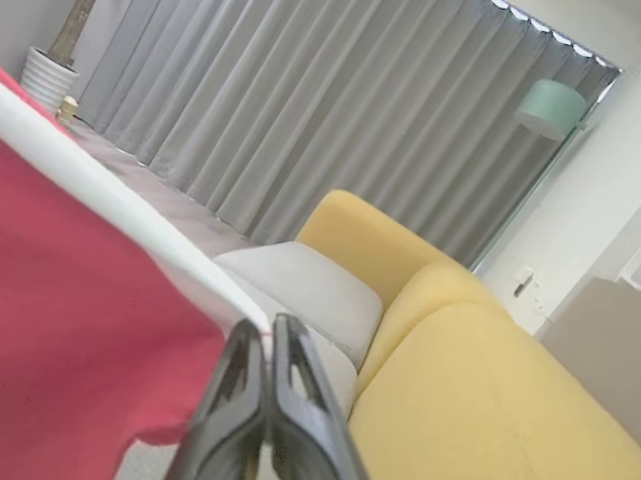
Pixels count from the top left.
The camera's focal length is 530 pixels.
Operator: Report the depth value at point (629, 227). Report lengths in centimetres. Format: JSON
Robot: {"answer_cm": 154}
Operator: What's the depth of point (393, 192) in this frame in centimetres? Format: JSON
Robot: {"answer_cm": 361}
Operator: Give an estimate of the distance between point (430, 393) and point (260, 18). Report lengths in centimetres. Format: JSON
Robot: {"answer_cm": 347}
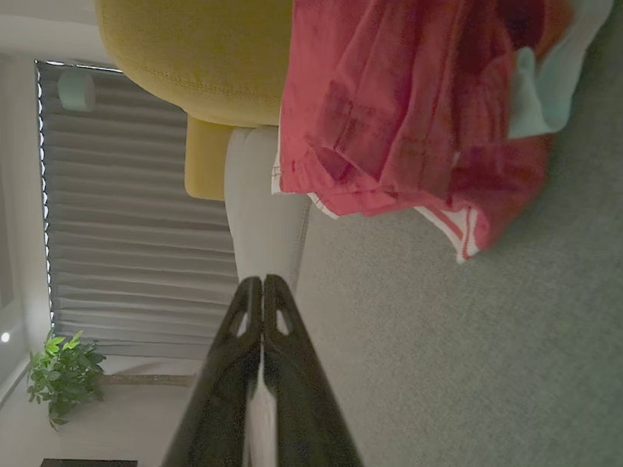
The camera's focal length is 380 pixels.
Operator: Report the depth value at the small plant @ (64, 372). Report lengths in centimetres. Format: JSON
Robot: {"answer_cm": 310}
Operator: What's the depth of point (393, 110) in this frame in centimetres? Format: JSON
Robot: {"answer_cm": 13}
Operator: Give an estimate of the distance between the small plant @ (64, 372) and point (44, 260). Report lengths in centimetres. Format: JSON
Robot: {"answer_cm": 116}
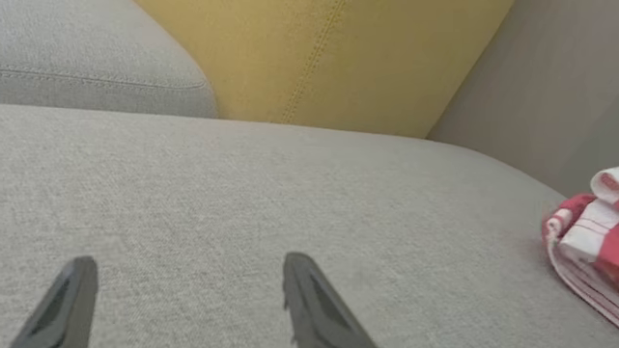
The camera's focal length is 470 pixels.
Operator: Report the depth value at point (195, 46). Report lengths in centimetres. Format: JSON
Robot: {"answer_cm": 65}
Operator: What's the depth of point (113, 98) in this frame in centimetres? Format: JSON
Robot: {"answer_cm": 44}
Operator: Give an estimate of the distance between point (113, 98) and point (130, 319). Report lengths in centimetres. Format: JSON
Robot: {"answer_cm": 35}
